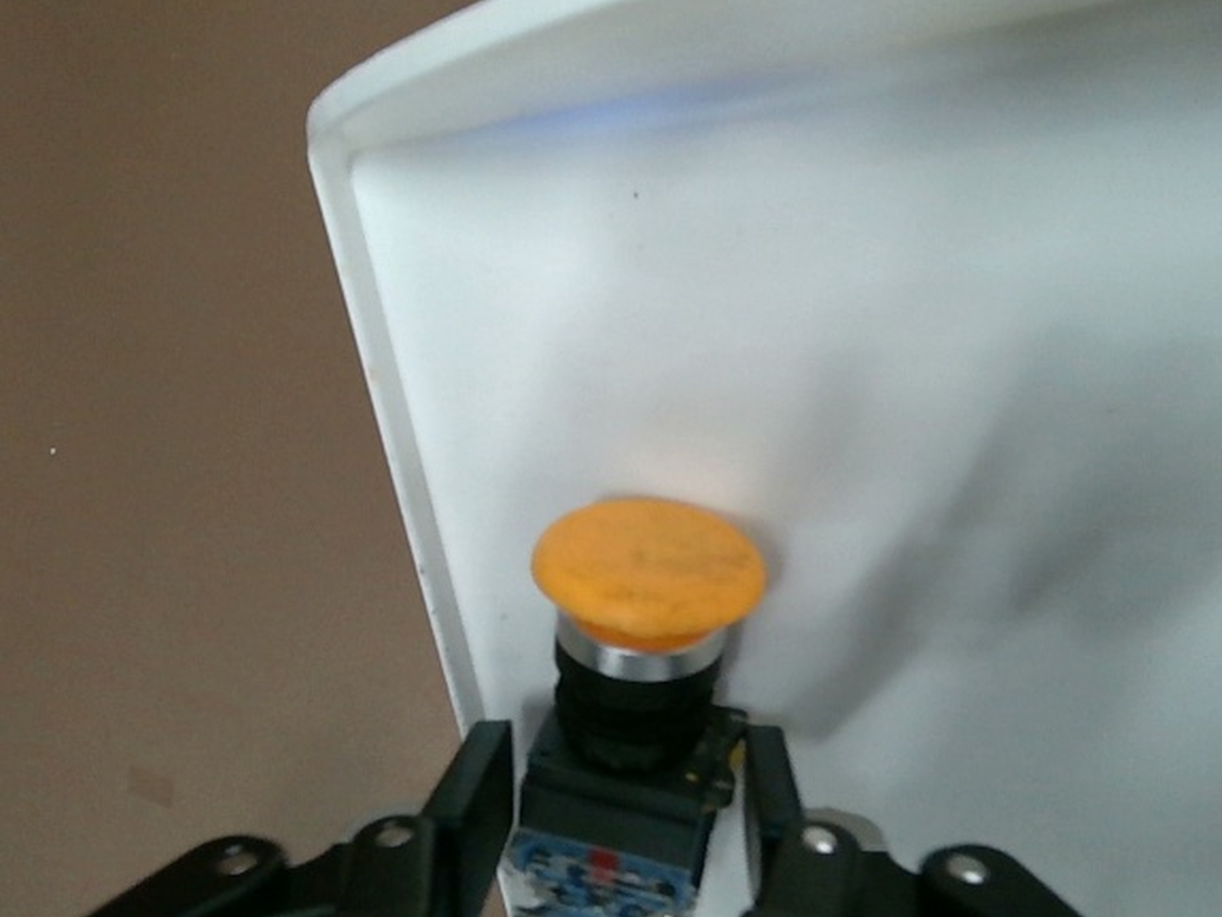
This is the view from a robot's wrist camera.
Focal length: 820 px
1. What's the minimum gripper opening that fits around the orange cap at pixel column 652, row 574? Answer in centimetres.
3.7
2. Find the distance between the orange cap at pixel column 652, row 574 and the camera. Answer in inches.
5.2
